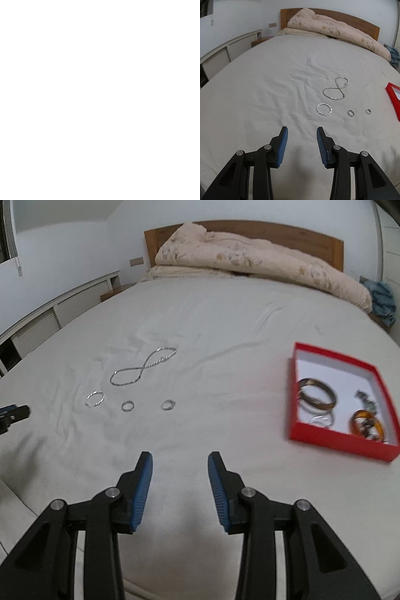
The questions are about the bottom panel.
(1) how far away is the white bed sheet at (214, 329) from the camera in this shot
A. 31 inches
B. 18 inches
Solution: B
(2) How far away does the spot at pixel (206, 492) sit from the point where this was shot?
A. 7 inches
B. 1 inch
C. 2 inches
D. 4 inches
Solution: A
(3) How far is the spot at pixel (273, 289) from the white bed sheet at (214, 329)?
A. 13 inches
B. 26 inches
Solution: B
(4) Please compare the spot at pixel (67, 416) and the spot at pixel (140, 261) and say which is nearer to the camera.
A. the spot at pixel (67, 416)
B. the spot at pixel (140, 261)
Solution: A
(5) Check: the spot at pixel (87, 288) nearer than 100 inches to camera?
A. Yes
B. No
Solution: A
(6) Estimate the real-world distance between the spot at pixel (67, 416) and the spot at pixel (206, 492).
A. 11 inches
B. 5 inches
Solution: A
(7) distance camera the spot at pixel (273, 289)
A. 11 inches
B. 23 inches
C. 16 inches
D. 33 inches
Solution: D
